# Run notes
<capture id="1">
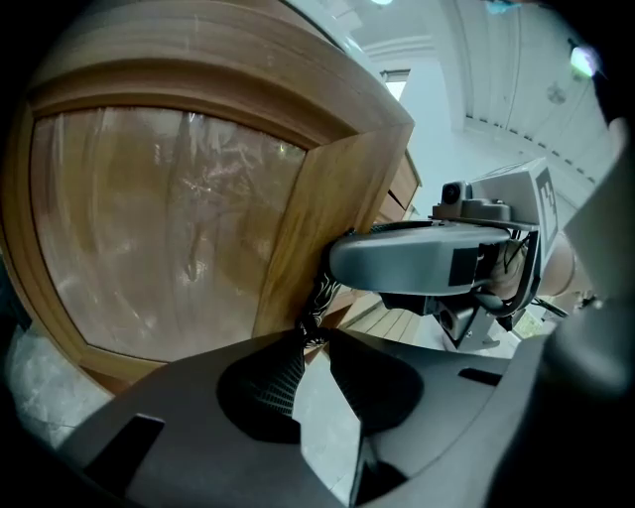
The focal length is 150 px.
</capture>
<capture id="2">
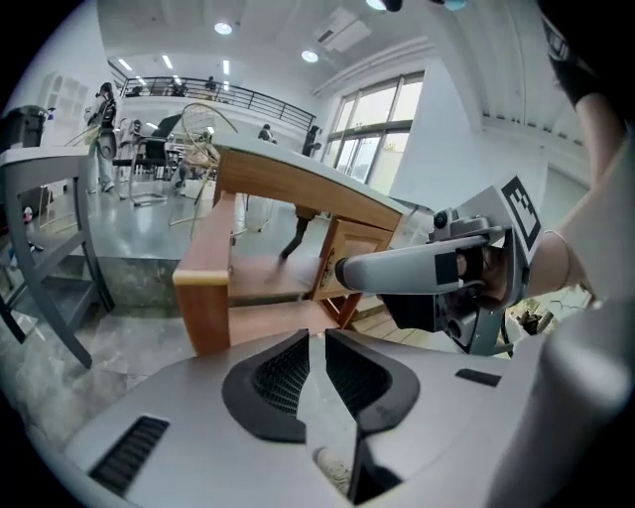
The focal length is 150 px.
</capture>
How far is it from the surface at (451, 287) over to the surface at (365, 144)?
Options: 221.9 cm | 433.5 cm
433.5 cm
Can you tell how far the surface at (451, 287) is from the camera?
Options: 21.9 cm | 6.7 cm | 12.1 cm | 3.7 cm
6.7 cm
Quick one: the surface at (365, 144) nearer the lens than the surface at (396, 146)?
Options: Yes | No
No
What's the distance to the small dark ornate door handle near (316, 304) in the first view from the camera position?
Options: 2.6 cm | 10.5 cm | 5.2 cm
10.5 cm
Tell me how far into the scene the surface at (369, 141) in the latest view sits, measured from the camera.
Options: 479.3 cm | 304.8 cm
304.8 cm
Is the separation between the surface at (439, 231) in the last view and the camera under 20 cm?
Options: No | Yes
Yes
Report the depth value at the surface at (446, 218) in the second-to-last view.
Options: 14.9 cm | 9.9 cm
9.9 cm
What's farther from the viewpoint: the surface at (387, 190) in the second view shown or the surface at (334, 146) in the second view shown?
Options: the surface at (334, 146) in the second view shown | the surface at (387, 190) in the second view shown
the surface at (334, 146) in the second view shown
